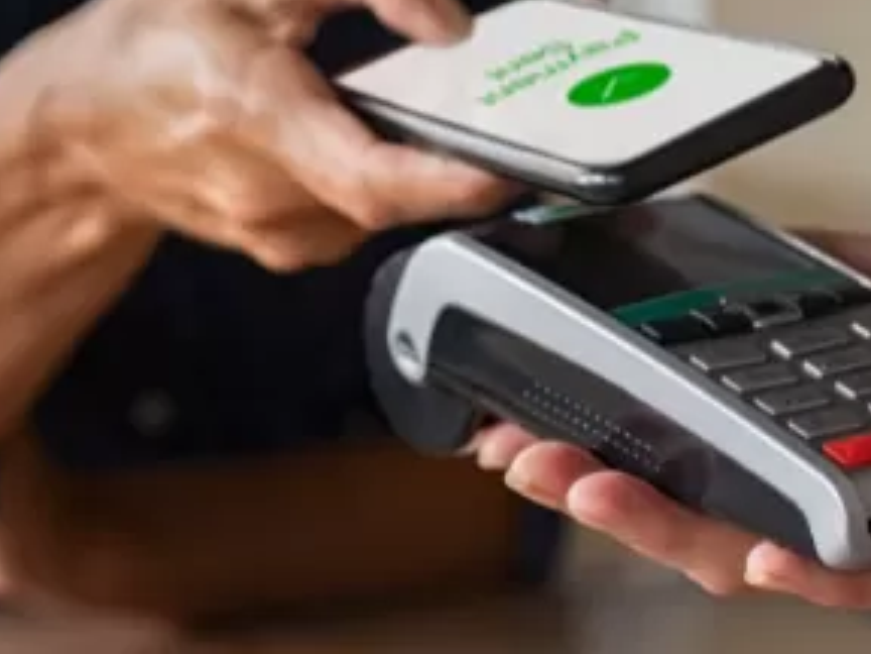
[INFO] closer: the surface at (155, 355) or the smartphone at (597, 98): smartphone at (597, 98)
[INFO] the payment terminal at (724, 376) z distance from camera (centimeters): 86.6
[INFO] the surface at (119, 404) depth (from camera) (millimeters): 1494
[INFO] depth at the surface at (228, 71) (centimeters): 101.0
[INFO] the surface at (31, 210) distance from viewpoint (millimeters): 1172
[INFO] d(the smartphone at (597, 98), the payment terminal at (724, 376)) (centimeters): 7.0
